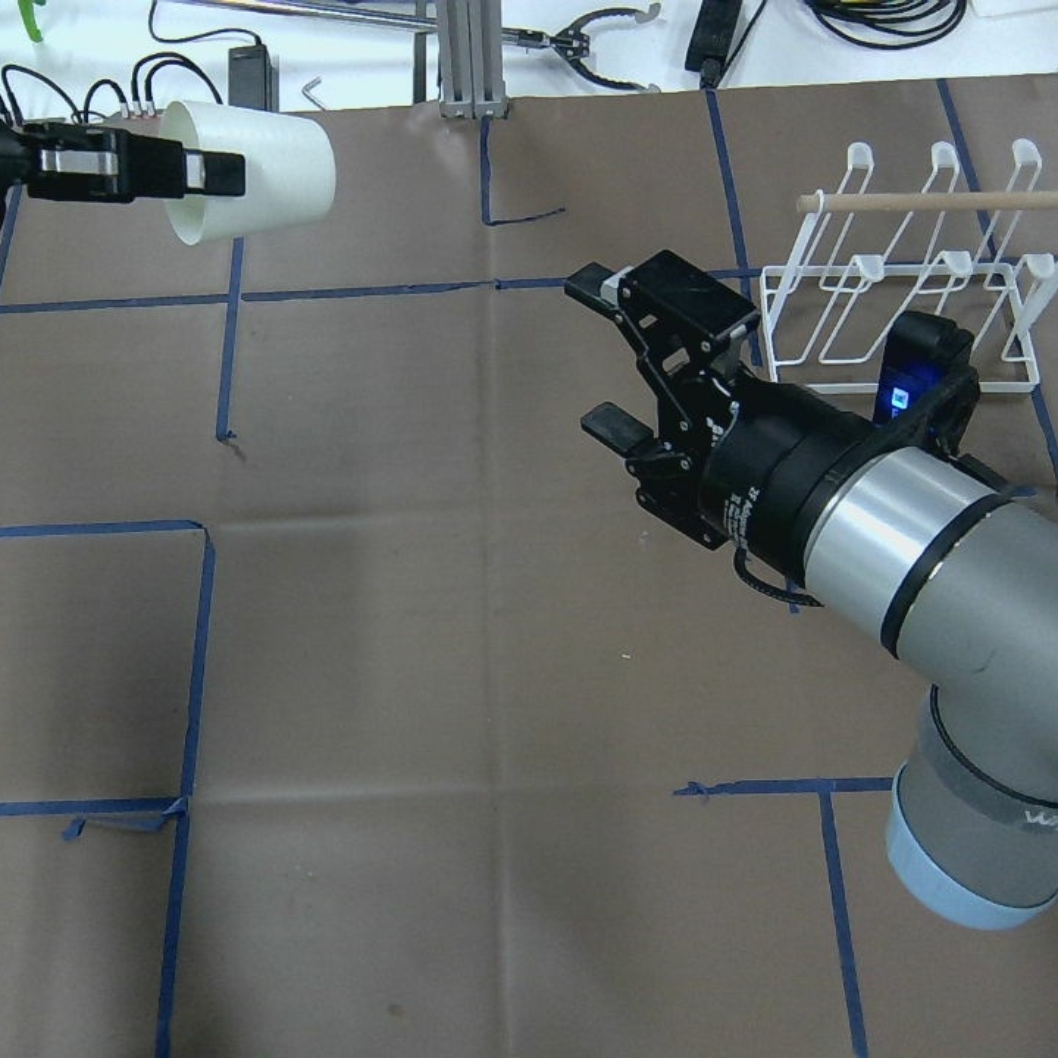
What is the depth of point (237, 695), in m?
0.831
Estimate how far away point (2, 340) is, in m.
0.989
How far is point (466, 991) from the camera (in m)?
0.731
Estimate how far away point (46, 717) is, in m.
0.829
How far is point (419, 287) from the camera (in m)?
0.985
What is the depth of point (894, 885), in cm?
74.2
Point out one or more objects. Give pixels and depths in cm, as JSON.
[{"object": "coiled black cable", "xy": [876, 24], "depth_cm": 120.4}, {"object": "aluminium frame post", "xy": [470, 80], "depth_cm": 102.6}]
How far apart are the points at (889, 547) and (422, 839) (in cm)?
48.8
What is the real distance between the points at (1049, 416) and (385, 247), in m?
0.626
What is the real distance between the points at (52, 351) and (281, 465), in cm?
26.8
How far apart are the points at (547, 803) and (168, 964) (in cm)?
30.1
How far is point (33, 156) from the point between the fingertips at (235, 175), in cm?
12.2
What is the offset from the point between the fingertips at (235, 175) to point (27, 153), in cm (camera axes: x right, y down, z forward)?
-7.0, 2.5, -10.0
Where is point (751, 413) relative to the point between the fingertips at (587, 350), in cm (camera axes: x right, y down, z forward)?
5.8, 4.5, -10.5
